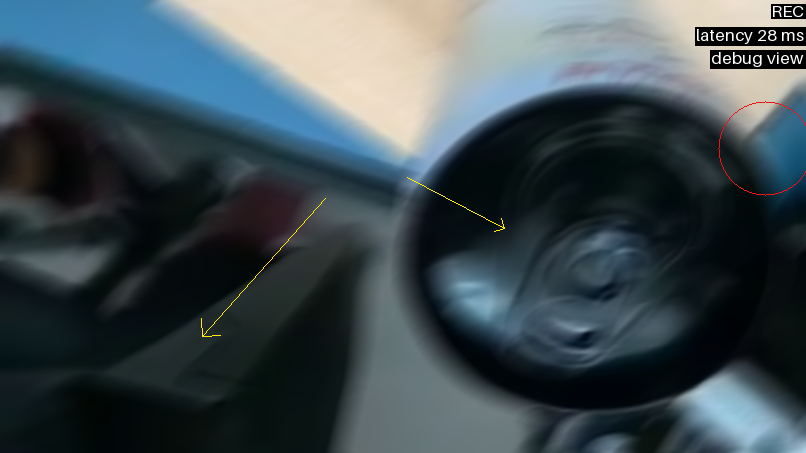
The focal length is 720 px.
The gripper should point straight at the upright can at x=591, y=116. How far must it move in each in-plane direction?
0 millimetres right, 24 millimetres up.
